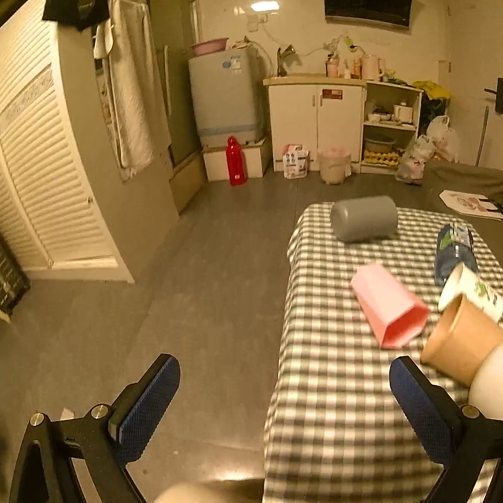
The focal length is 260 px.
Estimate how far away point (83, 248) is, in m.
1.049
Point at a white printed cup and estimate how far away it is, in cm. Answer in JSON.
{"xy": [473, 291], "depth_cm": 25.1}
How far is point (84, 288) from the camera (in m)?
1.117
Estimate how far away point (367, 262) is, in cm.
38.3
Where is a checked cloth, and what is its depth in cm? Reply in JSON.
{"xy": [335, 395], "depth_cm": 24.0}
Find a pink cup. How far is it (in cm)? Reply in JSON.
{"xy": [389, 312], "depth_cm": 24.5}
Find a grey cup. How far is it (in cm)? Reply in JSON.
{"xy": [362, 218], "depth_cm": 38.3}
